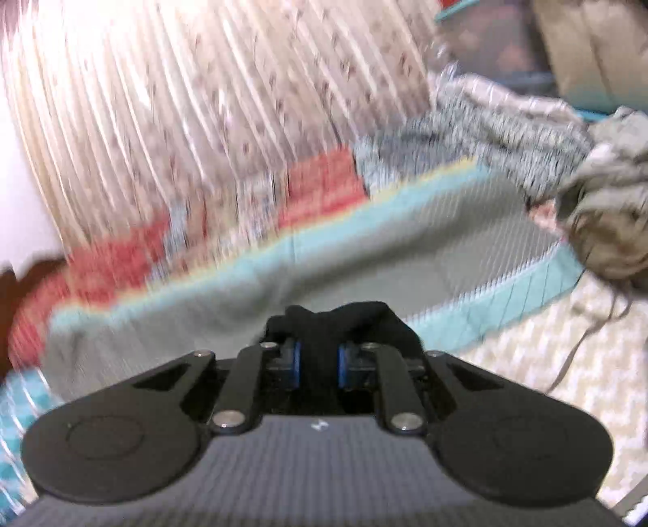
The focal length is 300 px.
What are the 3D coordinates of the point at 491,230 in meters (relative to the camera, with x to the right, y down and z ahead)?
(0.301, -0.058, 0.473)

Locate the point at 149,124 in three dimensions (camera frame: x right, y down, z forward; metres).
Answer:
(-0.707, -0.576, 1.022)

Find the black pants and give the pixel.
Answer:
(344,324)

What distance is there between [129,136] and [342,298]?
116.9cm

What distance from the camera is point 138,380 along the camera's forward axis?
0.07 m

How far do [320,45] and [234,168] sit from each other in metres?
0.61

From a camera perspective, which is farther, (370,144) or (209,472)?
(370,144)

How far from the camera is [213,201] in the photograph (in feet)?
3.08

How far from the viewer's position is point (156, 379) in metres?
0.07

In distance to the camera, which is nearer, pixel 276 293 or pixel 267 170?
pixel 276 293

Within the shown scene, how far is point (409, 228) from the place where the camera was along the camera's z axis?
1.653 ft

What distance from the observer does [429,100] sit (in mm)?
1086

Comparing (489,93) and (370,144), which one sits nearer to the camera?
(489,93)

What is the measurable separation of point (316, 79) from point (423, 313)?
1004 mm

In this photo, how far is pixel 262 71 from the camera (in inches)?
38.89

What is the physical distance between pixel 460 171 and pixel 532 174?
6.02 inches

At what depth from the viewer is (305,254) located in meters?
0.55

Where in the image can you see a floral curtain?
(182, 101)

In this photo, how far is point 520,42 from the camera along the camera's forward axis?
53.1 centimetres
